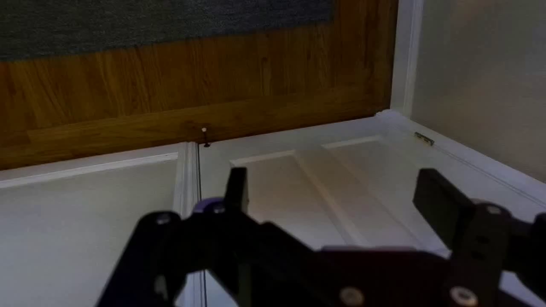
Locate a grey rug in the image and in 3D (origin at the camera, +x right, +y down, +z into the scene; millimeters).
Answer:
(149, 23), at (-435, -454, 1084)

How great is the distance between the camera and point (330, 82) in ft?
4.428

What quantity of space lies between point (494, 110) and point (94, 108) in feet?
4.441

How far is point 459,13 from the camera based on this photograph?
40.50 inches

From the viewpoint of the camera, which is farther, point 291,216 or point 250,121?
point 250,121

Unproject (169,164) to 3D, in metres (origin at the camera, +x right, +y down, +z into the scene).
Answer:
(-0.381, 0.036, 1.129)

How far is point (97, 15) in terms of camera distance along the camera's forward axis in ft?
3.404

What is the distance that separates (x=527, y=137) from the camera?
34.44 inches

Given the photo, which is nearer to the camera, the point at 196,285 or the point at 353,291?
the point at 353,291

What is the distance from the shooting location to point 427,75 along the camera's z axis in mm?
1224

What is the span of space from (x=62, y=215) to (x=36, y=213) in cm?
8.2

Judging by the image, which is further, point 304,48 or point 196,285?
point 304,48

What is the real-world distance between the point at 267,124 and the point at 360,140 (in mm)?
397

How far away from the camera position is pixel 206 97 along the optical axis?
1243 millimetres

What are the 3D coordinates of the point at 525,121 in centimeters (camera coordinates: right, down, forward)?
(70.1, -9.3, 87.5)

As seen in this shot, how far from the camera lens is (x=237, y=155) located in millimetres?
1169

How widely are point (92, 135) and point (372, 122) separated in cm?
115.4

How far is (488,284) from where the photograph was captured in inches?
2.86
